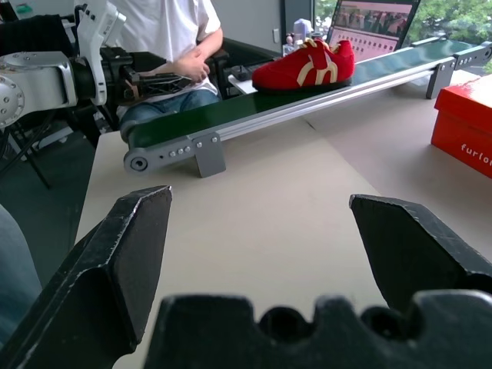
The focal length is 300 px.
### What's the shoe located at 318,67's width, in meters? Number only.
0.054

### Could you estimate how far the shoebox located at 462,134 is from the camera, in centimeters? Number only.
32.2

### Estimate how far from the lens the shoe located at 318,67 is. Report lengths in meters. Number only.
0.365

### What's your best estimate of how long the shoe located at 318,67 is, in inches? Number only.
4.6

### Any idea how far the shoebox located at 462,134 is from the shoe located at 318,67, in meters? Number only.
0.175

